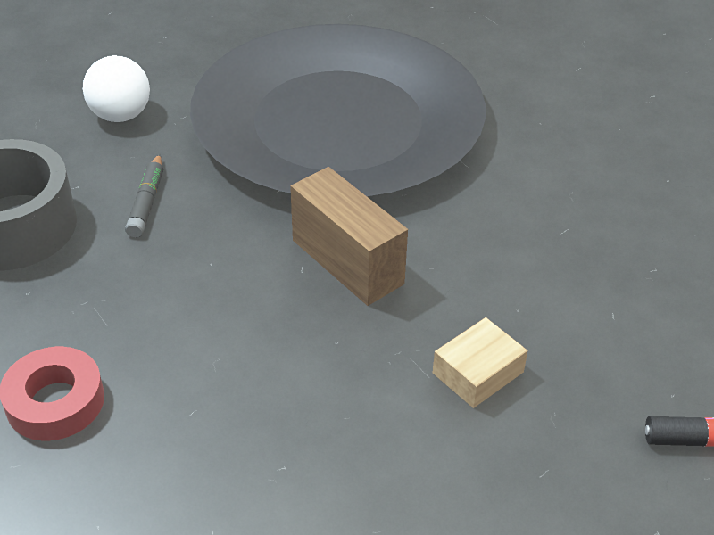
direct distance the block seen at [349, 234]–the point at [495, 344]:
13 cm.
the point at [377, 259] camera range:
74 cm.
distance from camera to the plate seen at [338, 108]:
94 cm.
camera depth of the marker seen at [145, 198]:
83 cm.
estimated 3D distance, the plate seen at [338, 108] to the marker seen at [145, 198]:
20 cm.
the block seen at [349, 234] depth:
74 cm.
